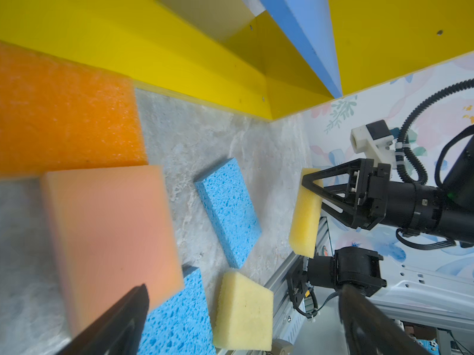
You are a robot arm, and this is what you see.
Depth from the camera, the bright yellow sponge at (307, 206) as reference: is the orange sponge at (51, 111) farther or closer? closer
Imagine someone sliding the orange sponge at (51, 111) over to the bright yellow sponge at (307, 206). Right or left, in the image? right
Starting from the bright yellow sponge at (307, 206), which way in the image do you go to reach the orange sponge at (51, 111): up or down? up
